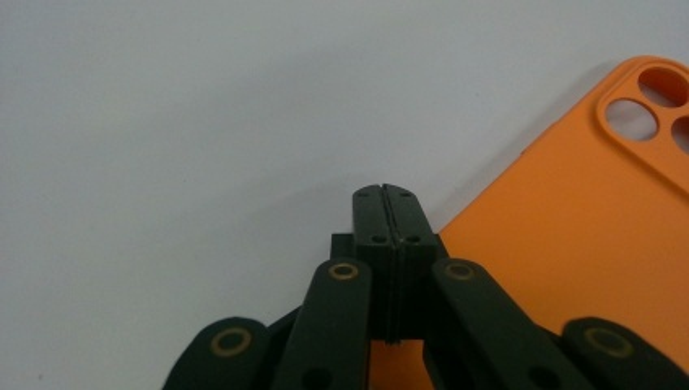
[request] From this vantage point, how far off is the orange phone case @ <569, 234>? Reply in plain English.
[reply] About 93 millimeters from the camera.
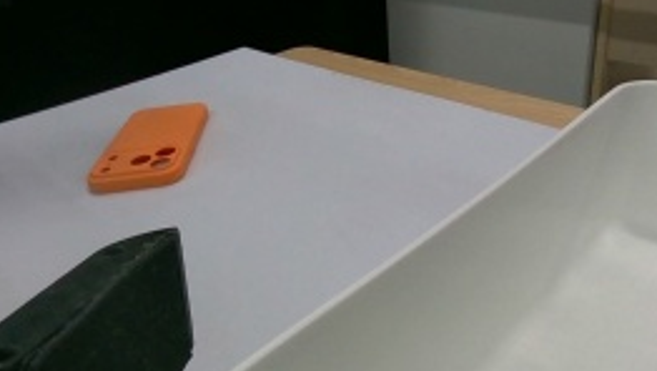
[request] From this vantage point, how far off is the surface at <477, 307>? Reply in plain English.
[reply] About 221 millimeters from the camera.
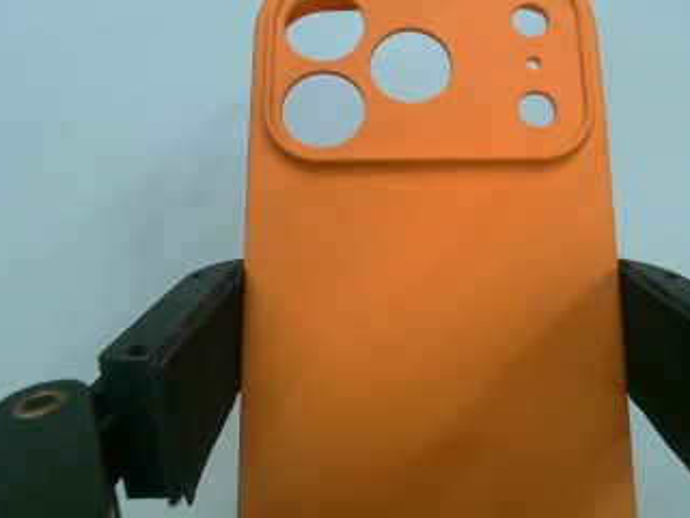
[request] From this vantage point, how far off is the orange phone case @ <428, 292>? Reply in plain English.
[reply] About 83 millimeters from the camera.
